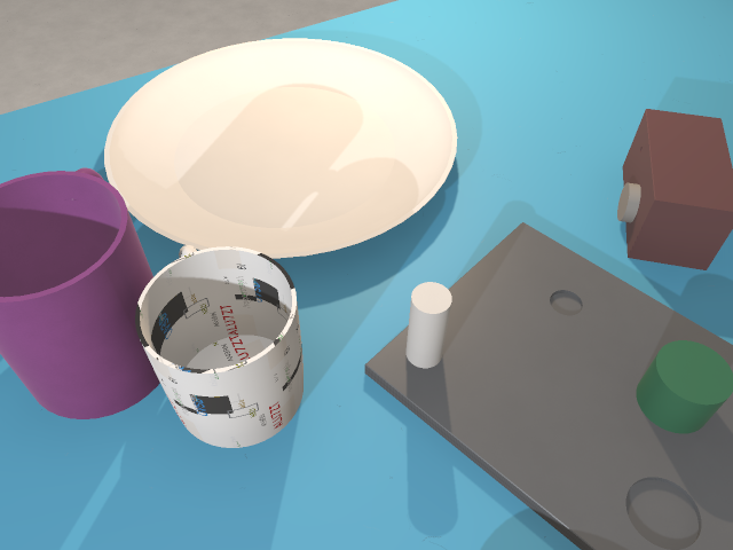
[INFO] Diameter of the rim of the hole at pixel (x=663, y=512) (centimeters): 3.6 cm
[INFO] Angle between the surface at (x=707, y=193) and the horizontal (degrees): 0°
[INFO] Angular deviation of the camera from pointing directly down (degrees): 40°
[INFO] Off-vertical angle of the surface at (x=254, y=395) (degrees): 1°
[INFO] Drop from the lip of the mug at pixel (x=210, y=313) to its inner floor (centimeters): 7.6 cm
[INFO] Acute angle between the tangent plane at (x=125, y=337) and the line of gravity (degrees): 0°
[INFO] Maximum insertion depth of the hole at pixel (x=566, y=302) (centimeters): 0.3 cm
